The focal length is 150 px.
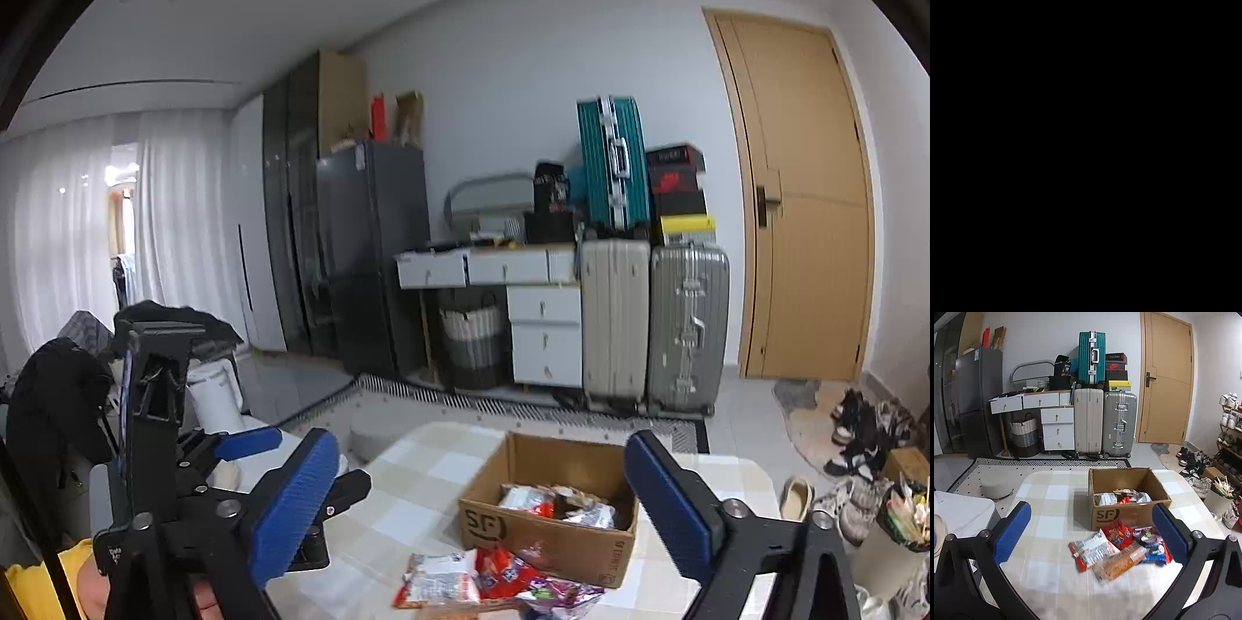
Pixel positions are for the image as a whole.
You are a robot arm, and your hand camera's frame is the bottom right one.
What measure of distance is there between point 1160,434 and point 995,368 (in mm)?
2539

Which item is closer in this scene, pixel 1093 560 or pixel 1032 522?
pixel 1093 560

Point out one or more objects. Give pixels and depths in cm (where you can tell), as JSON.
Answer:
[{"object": "checked table", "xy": [1048, 502], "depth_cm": 45.1}, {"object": "red bag", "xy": [1118, 536], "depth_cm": 30.6}, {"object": "orange pack", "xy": [1119, 564], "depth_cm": 24.2}, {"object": "white-and-red bag", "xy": [1093, 549], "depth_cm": 28.0}, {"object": "open cardboard box", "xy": [1127, 515], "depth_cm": 32.8}, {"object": "bin", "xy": [1221, 494]}]

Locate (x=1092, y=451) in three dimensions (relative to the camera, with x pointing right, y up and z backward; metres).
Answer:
(0.047, 0.159, -1.605)

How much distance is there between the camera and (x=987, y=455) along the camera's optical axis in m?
1.520

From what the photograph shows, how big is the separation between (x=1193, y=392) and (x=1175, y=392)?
1.331ft

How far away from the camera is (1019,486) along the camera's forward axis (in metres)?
1.177

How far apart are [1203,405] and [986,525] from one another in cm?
272.4

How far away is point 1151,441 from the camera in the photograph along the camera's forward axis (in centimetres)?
211.0

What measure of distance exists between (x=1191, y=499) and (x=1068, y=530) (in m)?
0.445

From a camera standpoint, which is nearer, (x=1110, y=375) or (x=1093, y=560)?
(x=1093, y=560)

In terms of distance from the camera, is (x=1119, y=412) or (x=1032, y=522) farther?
(x=1119, y=412)

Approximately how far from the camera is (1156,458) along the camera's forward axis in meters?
1.698

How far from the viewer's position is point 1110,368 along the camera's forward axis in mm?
1310

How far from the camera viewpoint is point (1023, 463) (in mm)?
1507

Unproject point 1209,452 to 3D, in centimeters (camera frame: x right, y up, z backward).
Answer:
(176.2, 18.9, -158.3)

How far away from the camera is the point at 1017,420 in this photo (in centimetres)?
151.2

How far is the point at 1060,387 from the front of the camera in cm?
129.9
